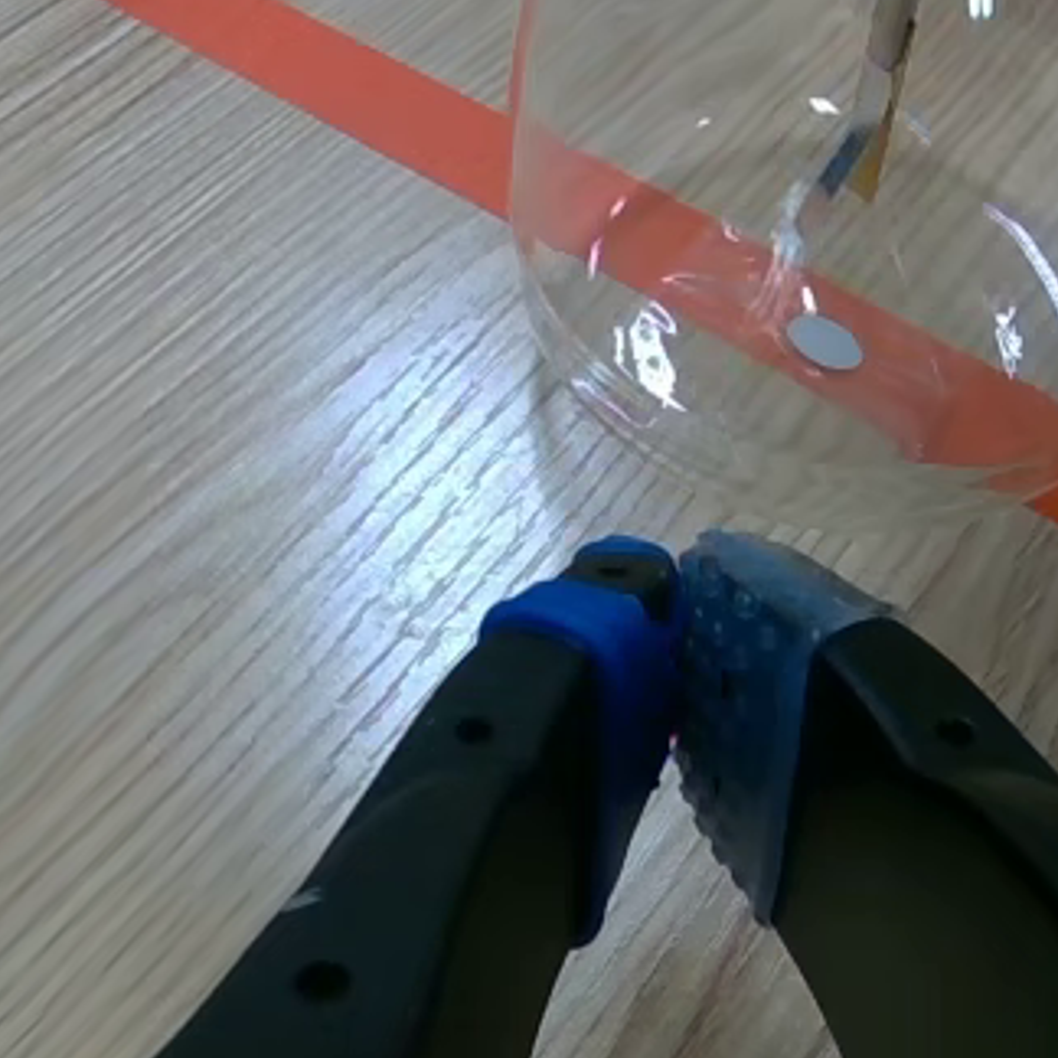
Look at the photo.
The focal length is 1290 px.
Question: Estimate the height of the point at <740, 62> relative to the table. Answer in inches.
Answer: 0.0

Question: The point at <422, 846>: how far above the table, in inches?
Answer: 2.3

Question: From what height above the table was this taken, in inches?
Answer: 5.9

